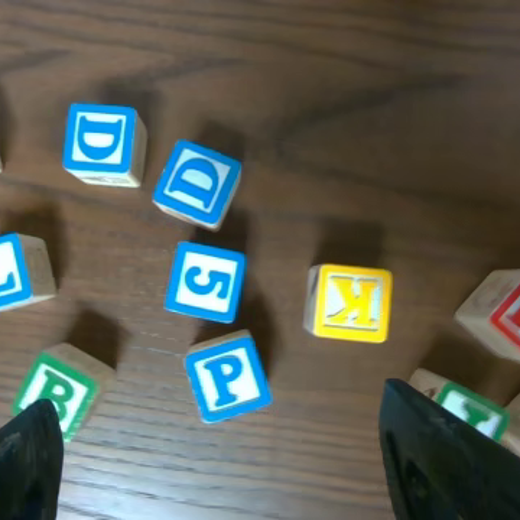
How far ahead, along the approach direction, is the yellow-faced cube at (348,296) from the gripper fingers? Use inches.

3.9

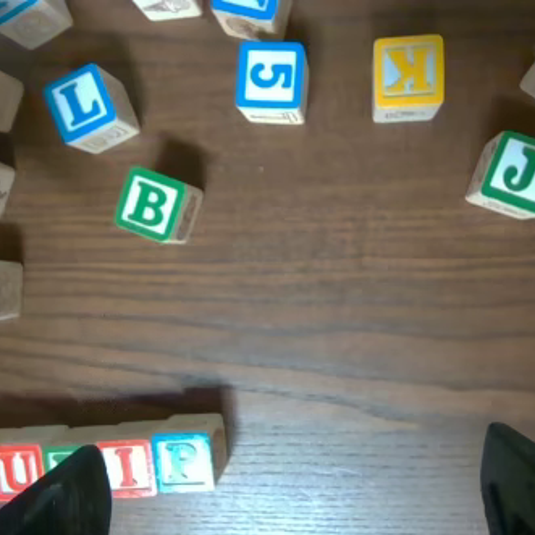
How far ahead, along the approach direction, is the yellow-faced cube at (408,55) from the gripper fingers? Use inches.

7.1

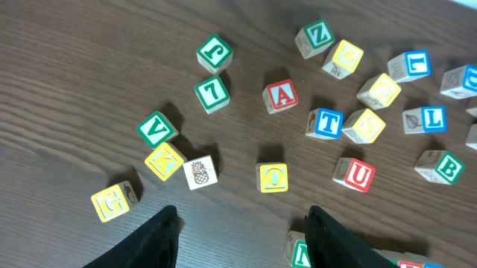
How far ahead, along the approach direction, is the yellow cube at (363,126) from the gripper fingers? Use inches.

7.1

